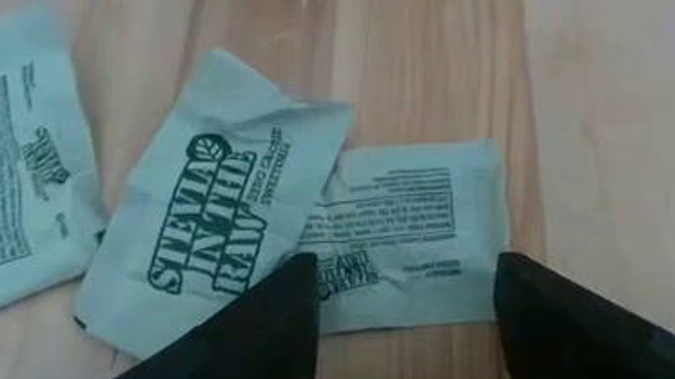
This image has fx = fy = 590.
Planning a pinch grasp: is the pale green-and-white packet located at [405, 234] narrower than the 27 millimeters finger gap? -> nope
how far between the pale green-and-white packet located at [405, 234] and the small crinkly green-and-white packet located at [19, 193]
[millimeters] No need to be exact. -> 78 millimeters
